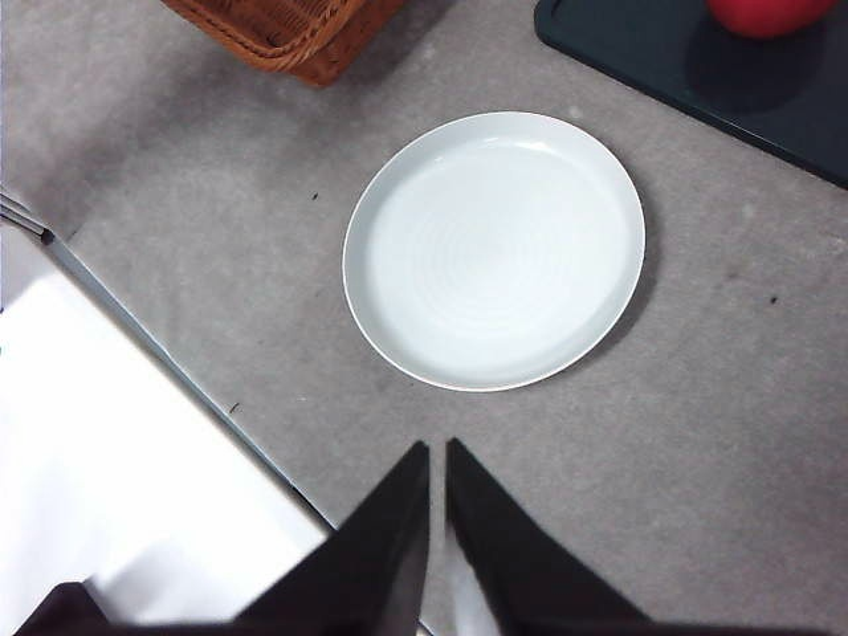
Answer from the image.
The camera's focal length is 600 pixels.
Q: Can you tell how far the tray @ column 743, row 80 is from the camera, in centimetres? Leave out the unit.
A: 36.4
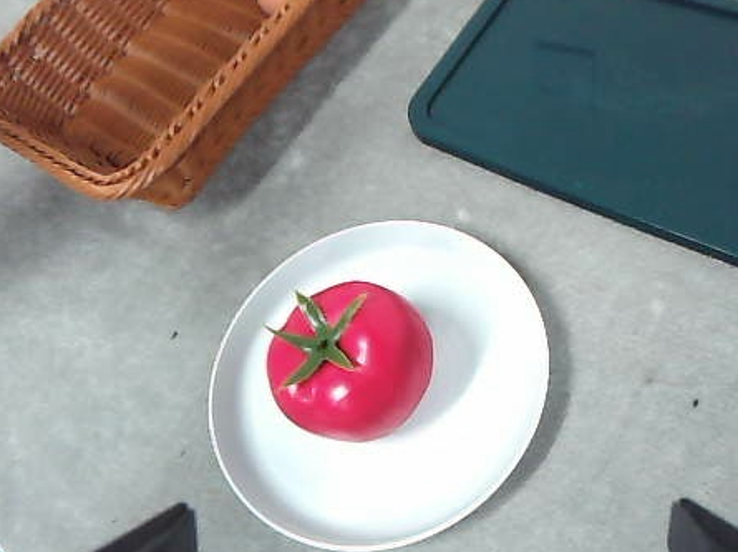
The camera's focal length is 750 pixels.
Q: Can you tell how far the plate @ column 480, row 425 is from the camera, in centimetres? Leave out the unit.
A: 37.9
